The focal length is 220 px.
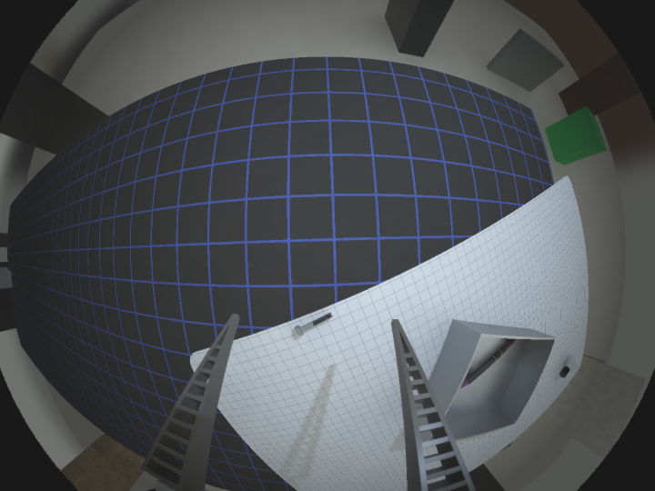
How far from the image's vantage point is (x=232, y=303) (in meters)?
0.178

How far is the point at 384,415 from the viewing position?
0.179 m

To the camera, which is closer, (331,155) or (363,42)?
(331,155)

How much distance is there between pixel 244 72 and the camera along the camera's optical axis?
0.184 meters

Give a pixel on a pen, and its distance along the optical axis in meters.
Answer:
(488, 363), 0.174 meters

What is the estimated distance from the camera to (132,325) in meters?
0.173

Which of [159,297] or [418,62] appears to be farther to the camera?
[418,62]

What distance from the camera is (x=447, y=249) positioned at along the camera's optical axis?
0.185 metres

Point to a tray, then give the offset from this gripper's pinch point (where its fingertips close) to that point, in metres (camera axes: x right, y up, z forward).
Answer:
(493, 385), offset (0.222, -0.136, 0.062)

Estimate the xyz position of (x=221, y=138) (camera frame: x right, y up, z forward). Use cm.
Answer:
(-10.6, 10.7, 18.1)

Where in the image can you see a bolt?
(311,324)

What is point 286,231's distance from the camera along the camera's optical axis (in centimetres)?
18.1

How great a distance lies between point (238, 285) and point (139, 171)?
0.188 m

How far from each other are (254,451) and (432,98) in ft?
1.559

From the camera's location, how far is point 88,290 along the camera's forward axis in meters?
0.170

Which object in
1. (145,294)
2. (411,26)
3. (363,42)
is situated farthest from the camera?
(363,42)

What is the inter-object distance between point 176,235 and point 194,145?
0.308ft

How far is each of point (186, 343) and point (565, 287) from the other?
526 mm

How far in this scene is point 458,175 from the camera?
0.188m

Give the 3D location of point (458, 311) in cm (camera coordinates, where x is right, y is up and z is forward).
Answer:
(13.1, -6.6, 18.4)
